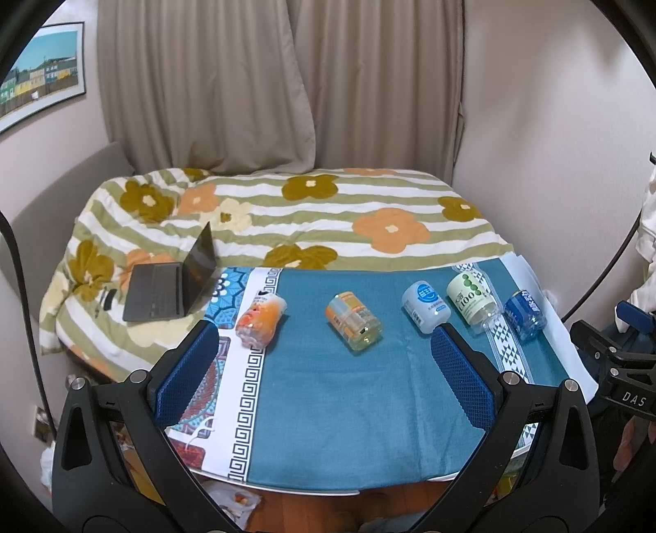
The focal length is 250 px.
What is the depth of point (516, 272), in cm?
45.8
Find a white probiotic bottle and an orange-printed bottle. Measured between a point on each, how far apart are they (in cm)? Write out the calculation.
White probiotic bottle: at (424, 306), depth ≈ 38.9 cm
Orange-printed bottle: at (347, 313), depth ≈ 38.3 cm
Offset across the image ≈ 13.0 cm
Depth offset = 38.9 − 38.3 = 0.6 cm
Total distance = √(offset across the image² + depth offset²) = √(13.0² + 0.6²) = 13.0 cm
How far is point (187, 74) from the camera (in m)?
0.990
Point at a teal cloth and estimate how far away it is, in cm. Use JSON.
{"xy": [342, 420], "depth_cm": 30.1}
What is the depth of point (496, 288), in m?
0.455
